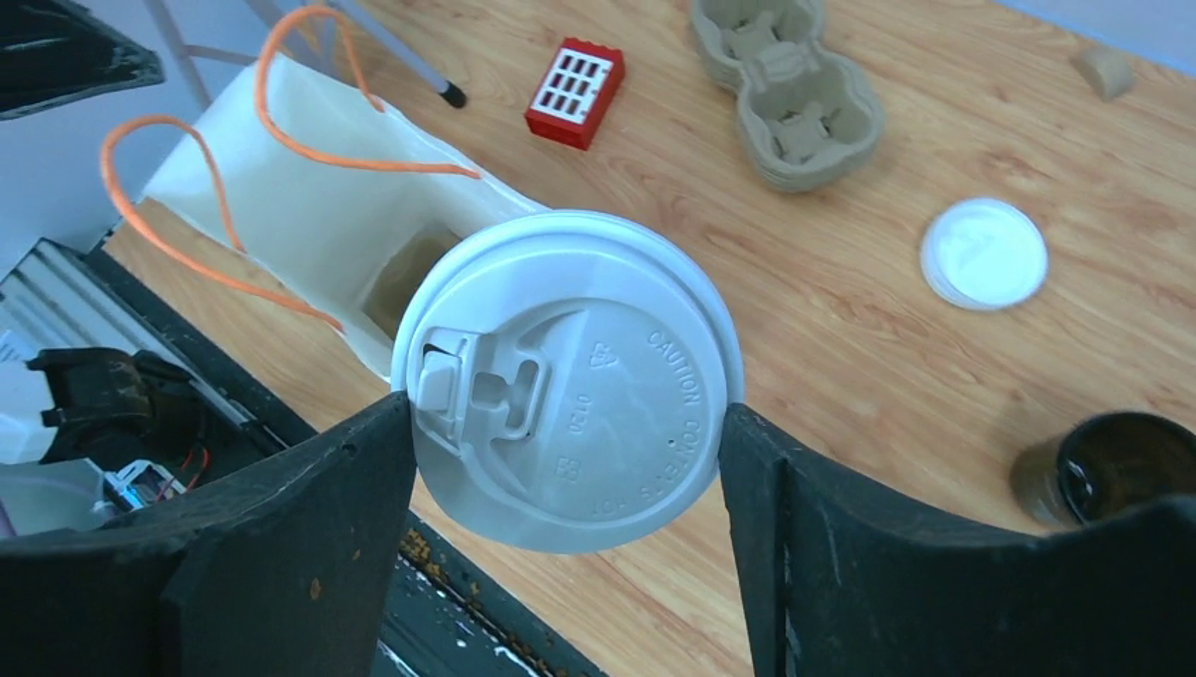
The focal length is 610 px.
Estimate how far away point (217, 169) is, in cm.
33.6
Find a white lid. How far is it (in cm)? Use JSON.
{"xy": [566, 367], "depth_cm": 13.6}
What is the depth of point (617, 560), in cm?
49.8
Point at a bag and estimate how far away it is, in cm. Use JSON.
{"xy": [342, 222], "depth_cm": 41.8}
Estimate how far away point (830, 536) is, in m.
0.077
